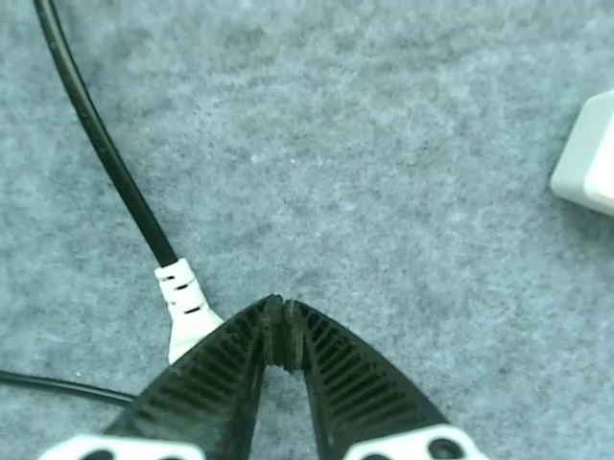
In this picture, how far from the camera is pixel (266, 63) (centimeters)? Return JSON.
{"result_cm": 12.2}
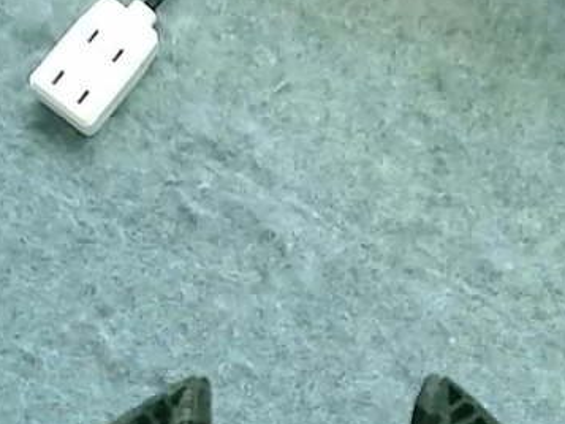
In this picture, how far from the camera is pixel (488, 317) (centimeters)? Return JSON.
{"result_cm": 30.1}
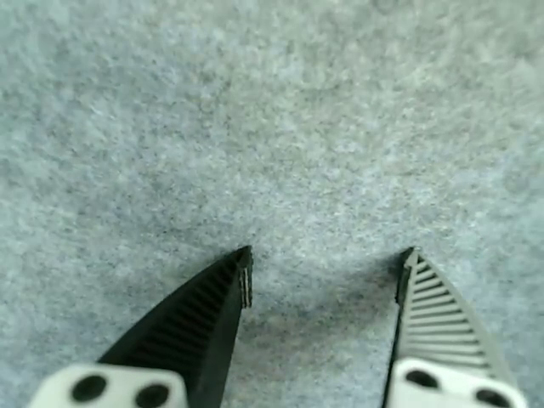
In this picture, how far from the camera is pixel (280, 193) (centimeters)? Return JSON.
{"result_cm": 12.1}
